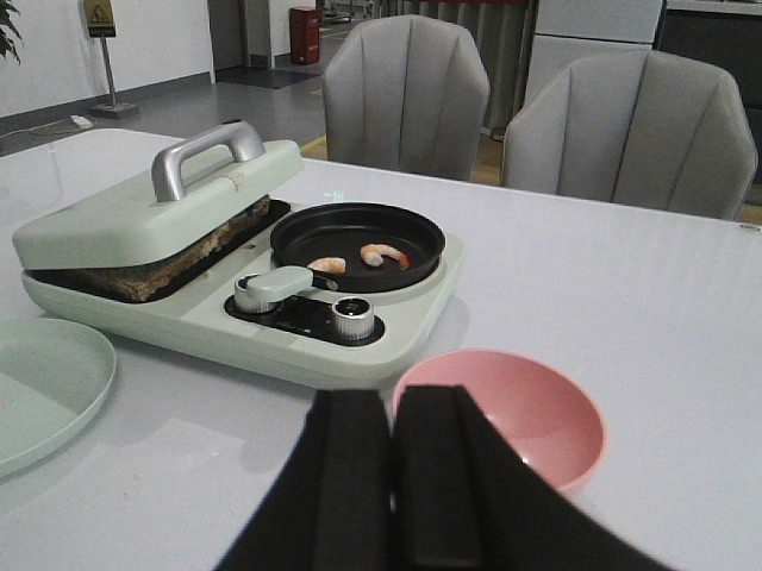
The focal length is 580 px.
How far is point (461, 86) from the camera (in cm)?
169.2
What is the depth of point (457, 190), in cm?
90.2
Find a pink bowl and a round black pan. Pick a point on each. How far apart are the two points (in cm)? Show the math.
Pink bowl: at (543, 415), depth ≈ 40.3 cm
Round black pan: at (329, 231), depth ≈ 60.4 cm
Offset in the image plane ≈ 21.6 cm
Depth offset = 60.4 - 40.3 = 20.1 cm
Distance = sqrt(offset in the image plane^2 + depth offset^2) = sqrt(21.6^2 + 20.1^2) = 29.5 cm
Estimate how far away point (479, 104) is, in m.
1.662
